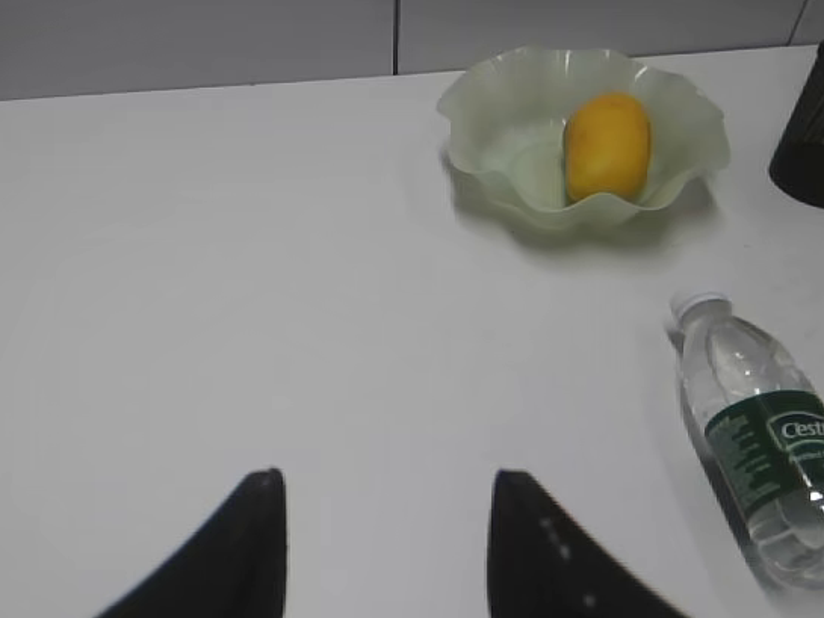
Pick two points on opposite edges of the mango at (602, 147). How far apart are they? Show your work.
Physical size ≈ 6.0 cm
Endpoints: (564, 150), (650, 145)
Apparent size = √((650 - 564)² + (150 - 145)²) = 86 px
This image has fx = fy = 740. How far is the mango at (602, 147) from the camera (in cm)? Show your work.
Distance = focal length × physical size / apparent size = 740 × 6.0 / 86 = 51.6 cm
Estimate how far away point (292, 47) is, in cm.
67.0
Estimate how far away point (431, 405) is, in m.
0.43
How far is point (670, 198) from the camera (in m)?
0.49
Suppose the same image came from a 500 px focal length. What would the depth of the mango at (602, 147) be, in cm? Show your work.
Distance = focal length × physical size / apparent size = 500 × 6.0 / 86 = 34.9 cm
